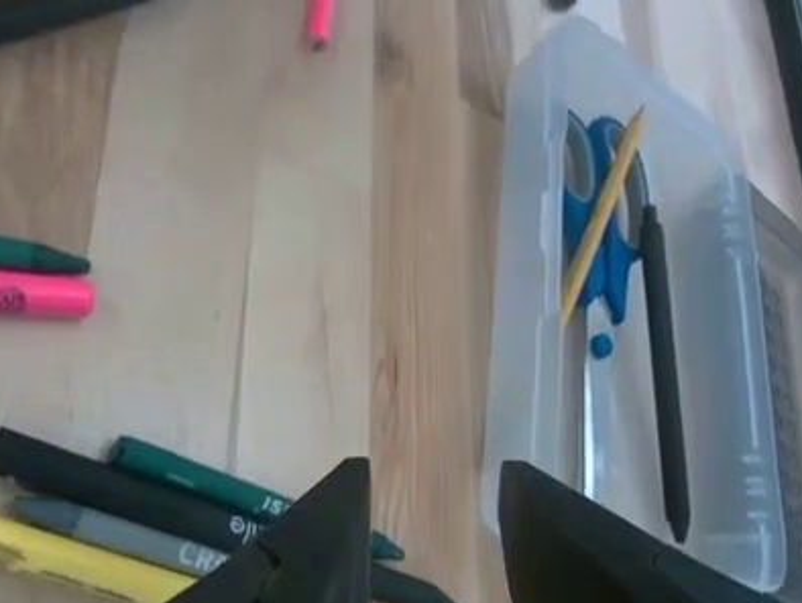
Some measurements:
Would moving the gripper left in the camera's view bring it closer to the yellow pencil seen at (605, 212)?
no
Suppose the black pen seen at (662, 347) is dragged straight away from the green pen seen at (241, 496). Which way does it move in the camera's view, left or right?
right
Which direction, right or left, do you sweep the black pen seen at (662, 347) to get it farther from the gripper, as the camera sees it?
right
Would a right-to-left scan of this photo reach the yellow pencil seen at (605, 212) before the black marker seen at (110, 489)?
yes
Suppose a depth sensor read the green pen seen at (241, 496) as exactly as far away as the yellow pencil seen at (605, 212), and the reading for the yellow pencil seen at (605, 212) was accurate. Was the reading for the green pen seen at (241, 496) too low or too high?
too high
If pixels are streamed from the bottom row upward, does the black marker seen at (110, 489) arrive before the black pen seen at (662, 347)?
yes
